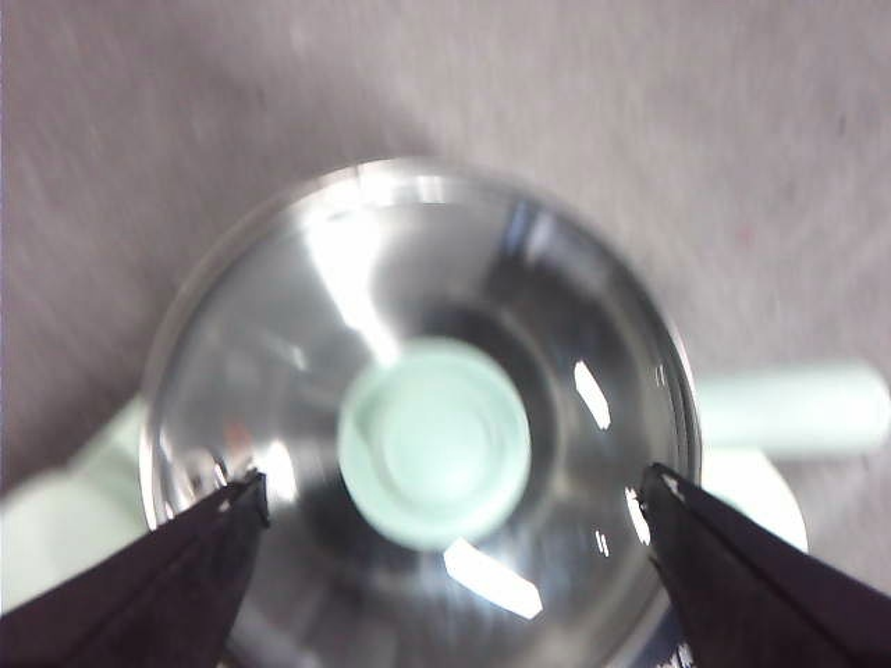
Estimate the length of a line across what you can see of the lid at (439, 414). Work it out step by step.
Actual size ≈ 15.4 cm
Edges: (149, 414), (694, 414)
Size in the image = 694 - 149 = 545 px
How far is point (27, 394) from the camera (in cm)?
31.3
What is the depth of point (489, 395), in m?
0.148
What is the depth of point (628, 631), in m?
0.180
